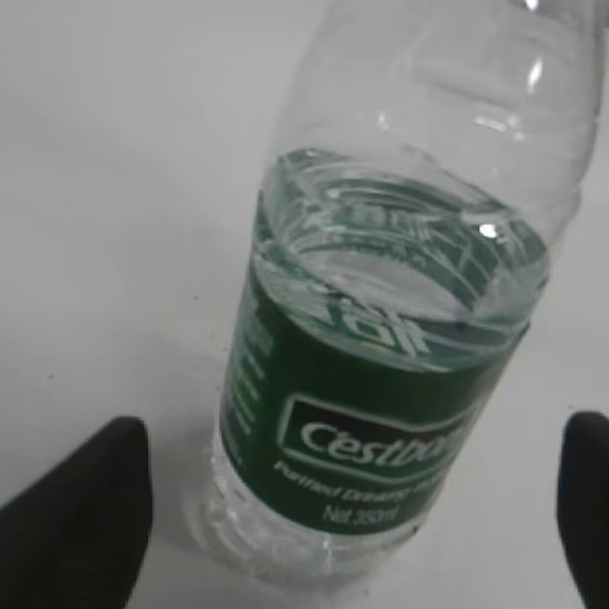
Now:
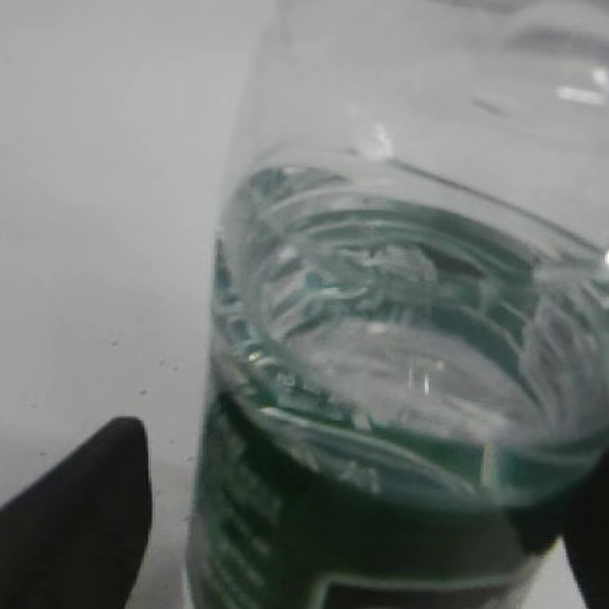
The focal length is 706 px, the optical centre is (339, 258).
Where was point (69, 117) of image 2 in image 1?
[162, 72]
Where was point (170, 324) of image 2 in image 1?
[223, 252]
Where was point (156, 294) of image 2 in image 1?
[215, 227]
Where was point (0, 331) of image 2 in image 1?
[92, 238]
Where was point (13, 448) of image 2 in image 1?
[95, 322]
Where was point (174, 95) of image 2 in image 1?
[253, 63]
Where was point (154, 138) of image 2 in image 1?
[230, 99]
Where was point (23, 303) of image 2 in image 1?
[112, 219]
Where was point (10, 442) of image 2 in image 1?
[94, 318]
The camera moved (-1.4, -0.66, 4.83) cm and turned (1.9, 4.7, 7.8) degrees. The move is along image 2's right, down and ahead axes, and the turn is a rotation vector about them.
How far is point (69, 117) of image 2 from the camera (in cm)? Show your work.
In image 1: (162, 72)
Lens distortion: small
Without the rotation = (162, 72) rotated by (-1.9, -4.7, -7.8) degrees = (78, 122)
Shift in x = 78 - 69 = 9 px, too small to triangulate
Depth by eye ≈ 33.2 cm
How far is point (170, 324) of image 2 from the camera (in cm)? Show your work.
In image 1: (223, 252)
Lens distortion: small
Without the rotation = (223, 252) rotated by (-1.9, -4.7, -7.8) degrees = (165, 296)
Shift in y = 296 - 324 = -28 px
Pixels from centre = 296 - 258 = 38 px
Depth = (focal length × move down - pixels from centre × move ahead) / shift = (706 × (-0.66) - 38 × 4.83) / (-28) = (-465.96 - 183.54) / (-28) = -649.5 / (-28) = 23.2 cm
